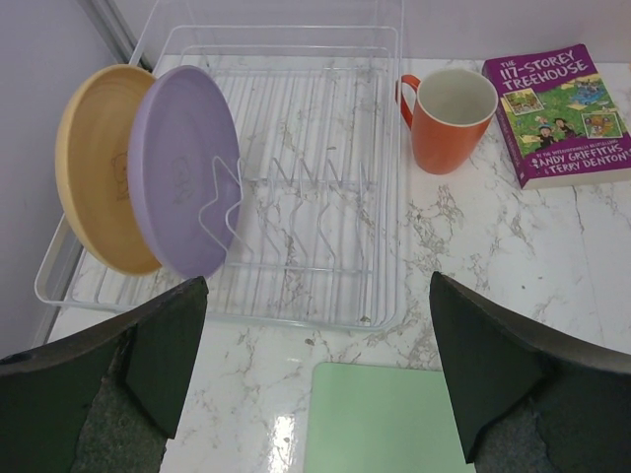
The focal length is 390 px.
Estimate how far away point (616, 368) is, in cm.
6.2
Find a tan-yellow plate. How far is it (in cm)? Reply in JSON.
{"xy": [95, 127], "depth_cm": 33.5}
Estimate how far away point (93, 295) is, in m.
0.445
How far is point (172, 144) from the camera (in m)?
0.333
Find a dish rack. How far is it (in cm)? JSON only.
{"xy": [312, 260], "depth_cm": 44.1}
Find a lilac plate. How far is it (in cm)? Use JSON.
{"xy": [182, 160], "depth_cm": 35.5}
